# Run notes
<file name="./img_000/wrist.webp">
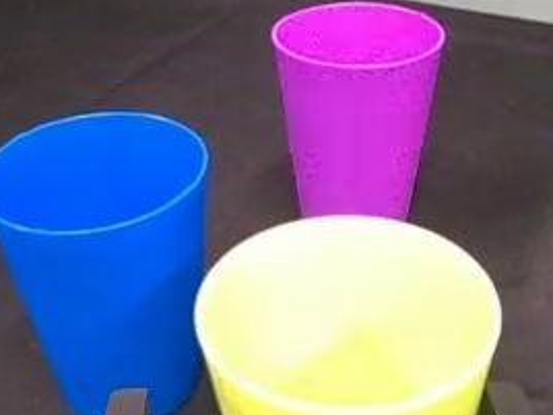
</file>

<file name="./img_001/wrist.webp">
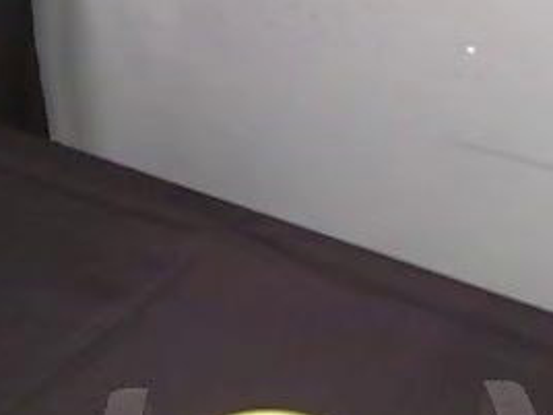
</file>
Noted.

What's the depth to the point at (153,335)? approximately 42.9 cm
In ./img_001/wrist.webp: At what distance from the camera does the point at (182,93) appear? approximately 90.5 cm
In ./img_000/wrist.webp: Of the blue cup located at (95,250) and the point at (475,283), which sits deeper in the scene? the blue cup located at (95,250)
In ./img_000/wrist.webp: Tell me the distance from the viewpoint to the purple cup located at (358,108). approximately 28.2 cm
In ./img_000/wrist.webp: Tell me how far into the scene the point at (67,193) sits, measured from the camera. approximately 25.6 cm
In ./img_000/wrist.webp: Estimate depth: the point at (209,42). approximately 50.7 cm
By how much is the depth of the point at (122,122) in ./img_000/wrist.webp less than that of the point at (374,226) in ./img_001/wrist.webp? 57.5 cm
